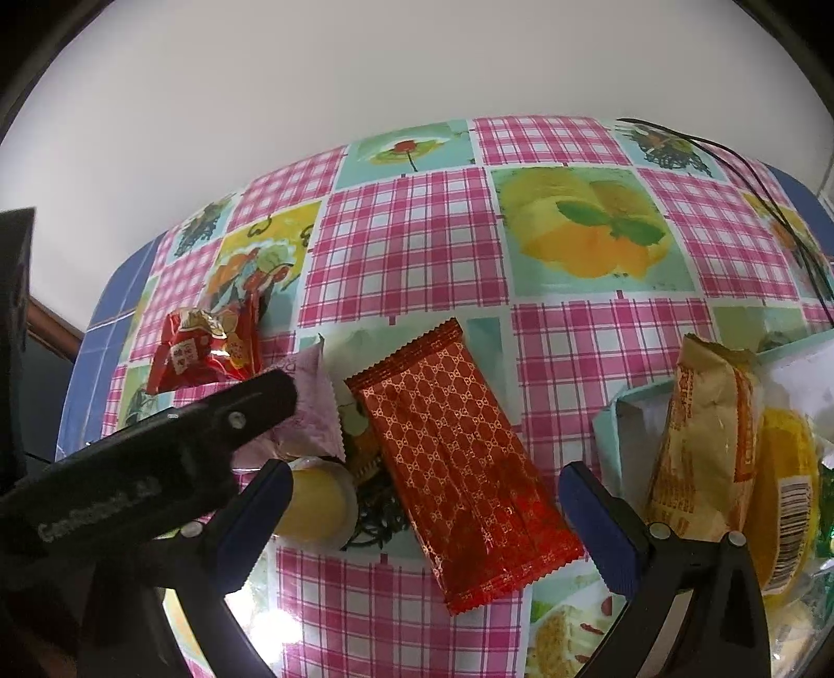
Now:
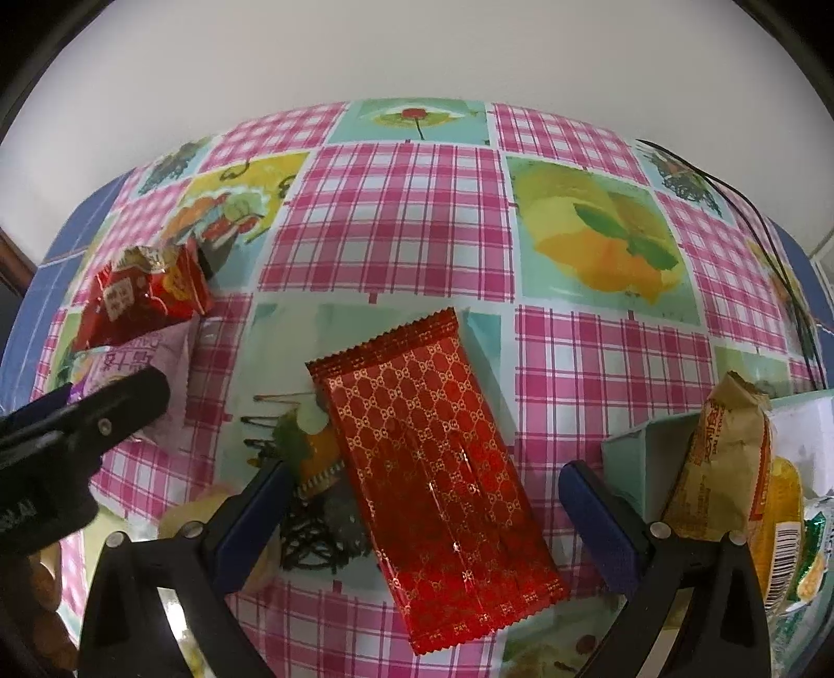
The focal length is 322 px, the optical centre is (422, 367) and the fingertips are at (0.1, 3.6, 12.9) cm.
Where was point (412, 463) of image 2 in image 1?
[434, 447]
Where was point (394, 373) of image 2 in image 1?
[412, 378]
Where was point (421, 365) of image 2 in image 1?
[433, 368]
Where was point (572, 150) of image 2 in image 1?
[551, 149]
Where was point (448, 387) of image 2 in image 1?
[456, 382]
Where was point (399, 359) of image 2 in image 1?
[416, 366]
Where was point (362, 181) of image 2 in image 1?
[370, 220]
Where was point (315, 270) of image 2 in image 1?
[342, 304]
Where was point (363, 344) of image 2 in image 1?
[386, 359]
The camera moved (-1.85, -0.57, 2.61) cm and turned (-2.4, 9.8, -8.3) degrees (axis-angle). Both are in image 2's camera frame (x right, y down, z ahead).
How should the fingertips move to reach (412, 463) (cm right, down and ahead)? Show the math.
Same point in image 1: (434, 447)
Lens distortion: small
Corrected for the turn = (434, 447) rotated by (2.4, -9.8, 8.3) degrees = (368, 431)
Shift in x = 368 - 412 = -44 px
Pixels from centre = 368 - 422 = -54 px
Depth = (focal length * move right - pixels from centre * move ahead) / shift = (322 * (-1.85) - (-54) * 2.61) / (-44) = (-595.7 - (-140.94)) / (-44) = -454.76 / (-44) = 10.3 cm
Right of the camera = (x - centre x) * depth / focal length = (412 - 422) * 10.3 / 322 = -0.3 cm
Down from the camera = (y - centre y) * depth / focal length = (463 - 367) * 10.3 / 322 = 3.1 cm
Offset = (right, down, depth) - fingertips = (-0.3, 3.1, 10.3) - (0.1, 3.6, 12.9) = (-0.4, -0.5, -2.6) cm
If I closed now, would that point be between the fingertips? maybe
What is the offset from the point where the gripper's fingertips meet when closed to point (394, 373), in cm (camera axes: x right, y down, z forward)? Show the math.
Same point in image 1: (412, 378)
Lens distortion: small
Corrected for the turn = (412, 378) rotated by (2.4, -9.8, 8.3) degrees = (356, 359)
Shift in x = 356 - 394 = -38 px
Pixels from centre = 356 - 422 = -66 px
Depth = (focal length * move right - pixels from centre * move ahead) / shift = (322 * (-1.85) - (-66) * 2.61) / (-38) = (-595.7 - (-172.26)) / (-38) = -423.44 / (-38) = 11.1 cm
Right of the camera = (x - centre x) * depth / focal length = (394 - 422) * 11.1 / 322 = -1.0 cm
Down from the camera = (y - centre y) * depth / focal length = (373 - 367) * 11.1 / 322 = 0.2 cm
Offset = (right, down, depth) - fingertips = (-1.0, 0.2, 11.1) - (0.1, 3.6, 12.9) = (-1.1, -3.4, -1.8) cm
If I closed now, would that point be between the fingertips? no
